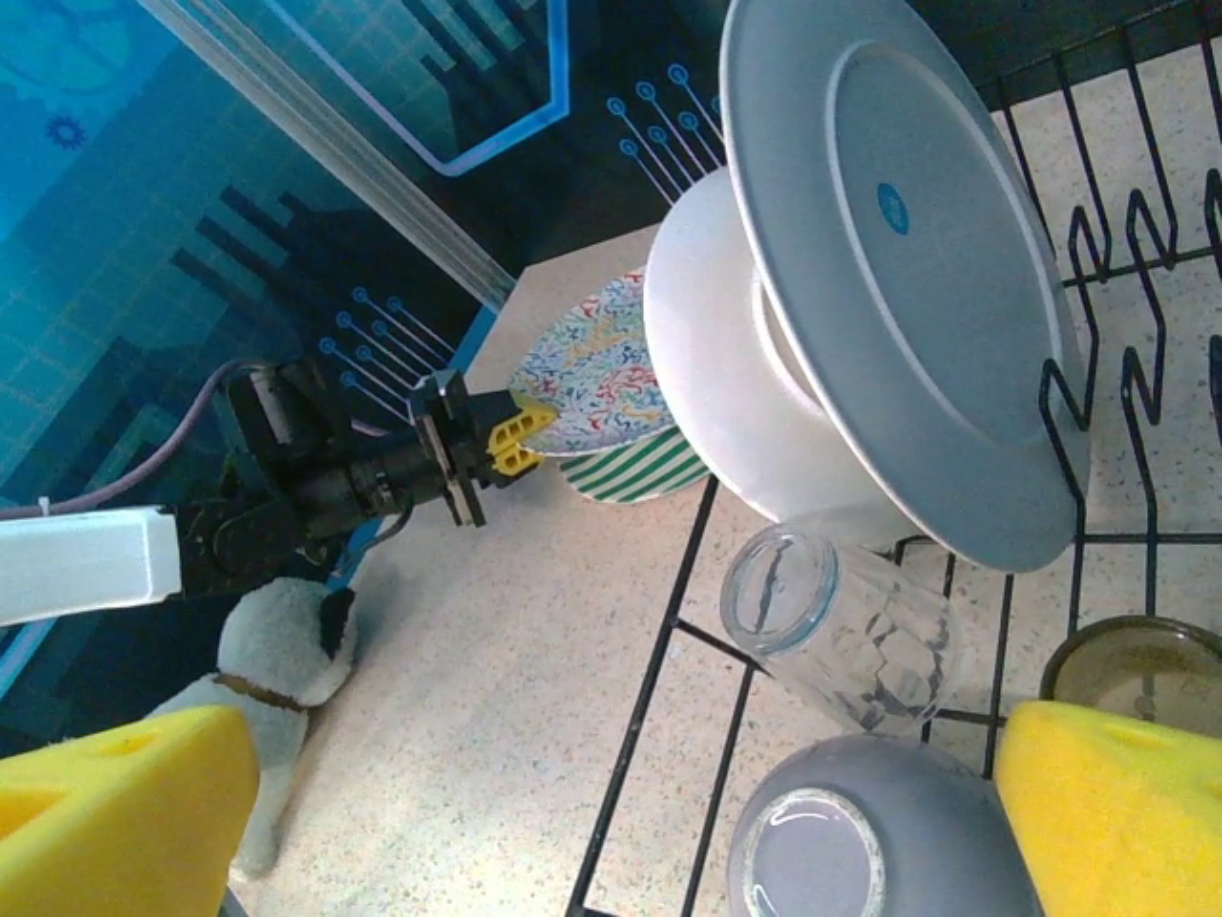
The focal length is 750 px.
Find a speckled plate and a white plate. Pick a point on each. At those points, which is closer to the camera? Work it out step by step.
Speckled plate: pixel (587, 367), depth ≈ 59.2 cm
White plate: pixel (745, 411), depth ≈ 31.7 cm
Compare the depths: 31.7 < 59.2
Closer to the camera: white plate
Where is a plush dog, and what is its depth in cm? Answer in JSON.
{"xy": [291, 631], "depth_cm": 62.5}
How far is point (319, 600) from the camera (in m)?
0.65
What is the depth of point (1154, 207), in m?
0.39
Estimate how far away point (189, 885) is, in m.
0.08
